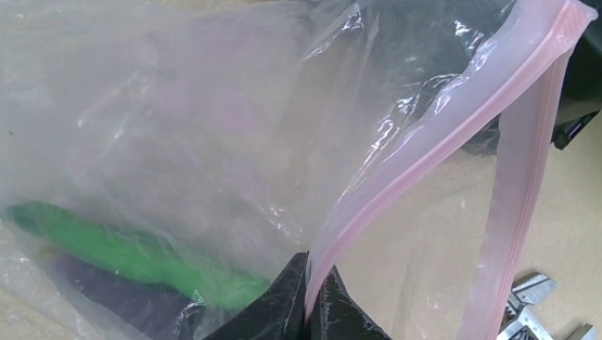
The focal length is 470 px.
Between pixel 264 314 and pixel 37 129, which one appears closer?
pixel 264 314

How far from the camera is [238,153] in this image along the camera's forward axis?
1.093ft

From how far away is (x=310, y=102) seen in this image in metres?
0.312

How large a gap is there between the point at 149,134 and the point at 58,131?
6.9cm

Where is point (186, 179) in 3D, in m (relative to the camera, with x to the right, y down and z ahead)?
(-0.081, 0.007, 0.342)

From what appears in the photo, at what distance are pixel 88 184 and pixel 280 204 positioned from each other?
0.145 meters

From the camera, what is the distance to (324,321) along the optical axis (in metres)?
0.089

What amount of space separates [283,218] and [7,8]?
10.08 inches

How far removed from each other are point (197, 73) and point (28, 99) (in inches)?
5.03

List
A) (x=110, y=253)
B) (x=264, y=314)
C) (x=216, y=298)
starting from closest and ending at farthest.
(x=264, y=314) < (x=216, y=298) < (x=110, y=253)

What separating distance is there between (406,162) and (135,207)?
0.900 ft

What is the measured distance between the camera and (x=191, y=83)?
0.345m

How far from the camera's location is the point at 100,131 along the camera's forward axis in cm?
35.6

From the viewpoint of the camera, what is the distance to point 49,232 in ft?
1.175

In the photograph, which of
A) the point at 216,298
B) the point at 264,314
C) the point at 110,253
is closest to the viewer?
the point at 264,314

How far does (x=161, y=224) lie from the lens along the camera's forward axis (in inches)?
13.46

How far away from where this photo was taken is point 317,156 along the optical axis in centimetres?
31.5

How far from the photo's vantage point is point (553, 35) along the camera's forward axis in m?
0.103

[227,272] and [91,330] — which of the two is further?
[91,330]

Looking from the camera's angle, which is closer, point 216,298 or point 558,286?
point 216,298

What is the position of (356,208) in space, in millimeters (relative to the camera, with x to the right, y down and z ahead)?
(15, 10, 120)

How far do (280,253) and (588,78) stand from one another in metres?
0.218

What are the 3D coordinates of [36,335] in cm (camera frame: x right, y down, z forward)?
(-19.3, 12.1, 35.2)
